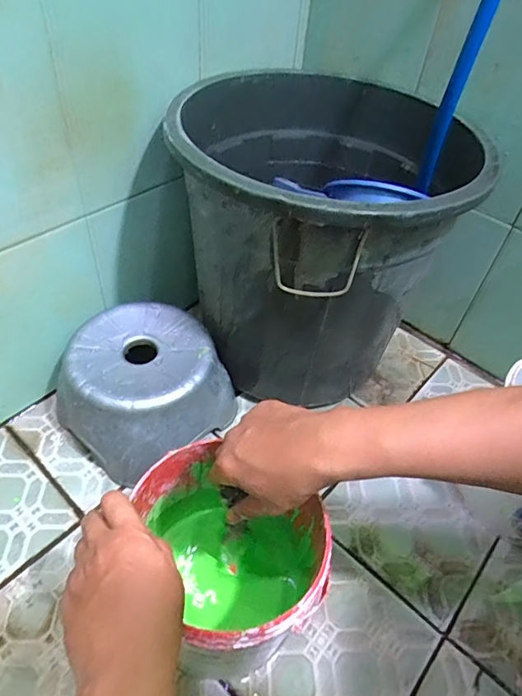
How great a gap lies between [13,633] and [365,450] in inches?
17.52

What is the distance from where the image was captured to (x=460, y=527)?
62.4 cm

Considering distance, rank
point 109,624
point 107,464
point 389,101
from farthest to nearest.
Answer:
point 389,101
point 107,464
point 109,624

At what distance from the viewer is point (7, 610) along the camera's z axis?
1.701 ft

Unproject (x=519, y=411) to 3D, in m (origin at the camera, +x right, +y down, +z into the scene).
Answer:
(0.177, 0.044, 0.324)

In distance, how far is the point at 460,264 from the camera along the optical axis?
727mm

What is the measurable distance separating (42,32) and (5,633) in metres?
0.619

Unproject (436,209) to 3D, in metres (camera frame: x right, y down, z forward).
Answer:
(0.165, -0.130, 0.444)

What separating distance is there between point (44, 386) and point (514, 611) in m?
0.674

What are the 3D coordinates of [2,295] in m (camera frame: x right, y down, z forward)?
(-0.311, -0.063, 0.567)

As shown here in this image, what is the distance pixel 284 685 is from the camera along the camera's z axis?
1.624 feet

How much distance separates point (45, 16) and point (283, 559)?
61.5 centimetres

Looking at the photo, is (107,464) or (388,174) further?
(388,174)

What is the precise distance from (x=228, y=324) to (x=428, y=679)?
1.528ft

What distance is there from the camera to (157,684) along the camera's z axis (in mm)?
273

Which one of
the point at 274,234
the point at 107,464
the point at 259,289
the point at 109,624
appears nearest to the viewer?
the point at 109,624

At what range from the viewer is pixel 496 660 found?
527 mm

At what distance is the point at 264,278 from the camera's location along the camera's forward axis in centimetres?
53.4

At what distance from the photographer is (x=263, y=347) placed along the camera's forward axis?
2.118 ft

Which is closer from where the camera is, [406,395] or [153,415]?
[153,415]

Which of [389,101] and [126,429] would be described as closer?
[126,429]

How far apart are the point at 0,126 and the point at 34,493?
0.435m

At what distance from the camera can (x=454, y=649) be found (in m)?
0.530
